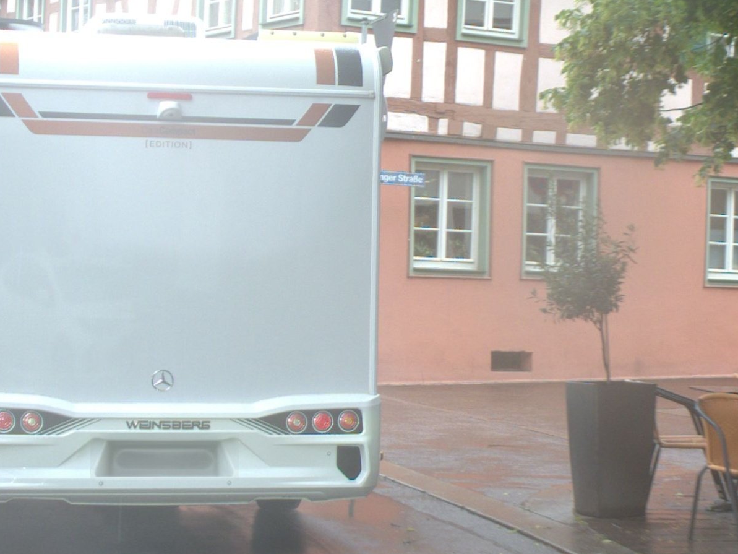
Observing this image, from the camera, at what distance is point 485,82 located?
78.0 feet

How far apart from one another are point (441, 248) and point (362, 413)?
13406 mm

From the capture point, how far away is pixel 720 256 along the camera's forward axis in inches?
1004

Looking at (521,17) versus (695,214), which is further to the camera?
(521,17)

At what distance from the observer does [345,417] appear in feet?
34.2

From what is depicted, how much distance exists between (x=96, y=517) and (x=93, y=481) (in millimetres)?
236

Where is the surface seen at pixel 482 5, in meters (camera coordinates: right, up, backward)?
(1.27, 3.01, -23.78)

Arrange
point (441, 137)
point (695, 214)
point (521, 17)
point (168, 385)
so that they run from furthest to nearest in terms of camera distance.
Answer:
point (521, 17), point (695, 214), point (441, 137), point (168, 385)

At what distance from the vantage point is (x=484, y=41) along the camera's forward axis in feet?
78.0

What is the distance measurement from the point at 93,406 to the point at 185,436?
47cm

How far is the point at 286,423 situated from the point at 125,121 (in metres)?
1.65

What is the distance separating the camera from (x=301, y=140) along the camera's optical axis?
10365 millimetres

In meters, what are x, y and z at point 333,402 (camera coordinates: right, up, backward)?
(-0.18, -0.61, -10.44)

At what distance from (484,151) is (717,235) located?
138 inches

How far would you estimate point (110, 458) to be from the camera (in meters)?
10.2

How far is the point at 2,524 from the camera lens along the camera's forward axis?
32.9 feet

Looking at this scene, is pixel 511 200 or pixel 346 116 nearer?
pixel 346 116

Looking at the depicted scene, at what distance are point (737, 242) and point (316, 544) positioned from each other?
1603 cm

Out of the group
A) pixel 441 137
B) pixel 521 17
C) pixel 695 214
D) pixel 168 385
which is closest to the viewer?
pixel 168 385

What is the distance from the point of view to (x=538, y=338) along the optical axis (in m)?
24.0

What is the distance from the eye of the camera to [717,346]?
25.5 metres

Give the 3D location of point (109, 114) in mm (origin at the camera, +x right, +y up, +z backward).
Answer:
(-1251, 779, -10174)

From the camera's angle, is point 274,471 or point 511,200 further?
point 511,200
